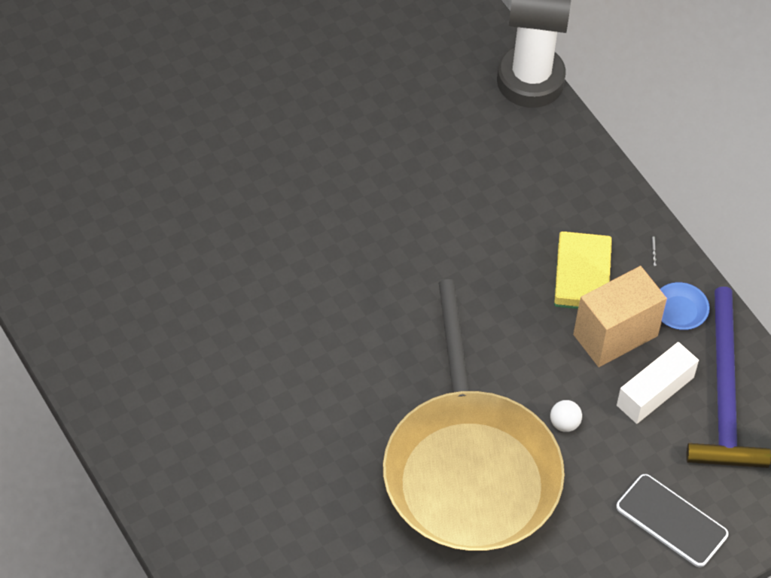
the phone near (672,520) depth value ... 2.93 m.
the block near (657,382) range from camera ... 3.00 m.
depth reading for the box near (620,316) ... 2.99 m.
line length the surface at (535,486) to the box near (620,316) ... 0.26 m.
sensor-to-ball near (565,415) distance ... 2.97 m.
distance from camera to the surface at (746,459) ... 2.96 m.
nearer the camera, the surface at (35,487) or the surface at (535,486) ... The surface at (535,486).
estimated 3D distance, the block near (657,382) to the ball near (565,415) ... 0.14 m.
